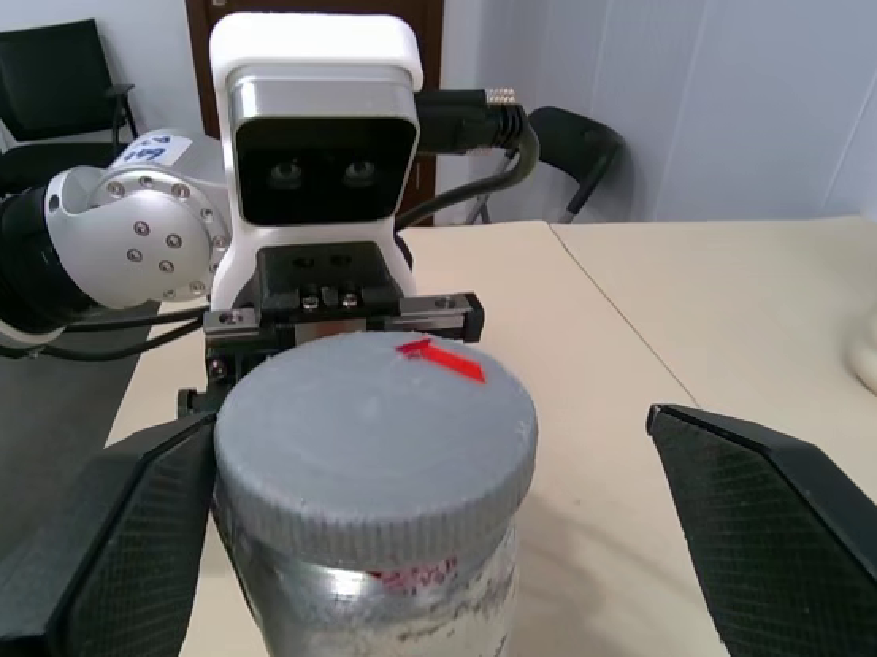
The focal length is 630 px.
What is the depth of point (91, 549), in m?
0.061
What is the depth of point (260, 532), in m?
0.082
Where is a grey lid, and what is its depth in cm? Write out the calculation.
Position in the image: (365, 457)
Opposite edges: (216, 450), (535, 450)
Size in pixels = 535 - 216 = 319 px
Physical size ~ 4.5 cm
Depth = focal length * physical size / size in pixels = 630 * 4.5 / 319 = 8.9 cm
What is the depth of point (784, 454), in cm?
7.3
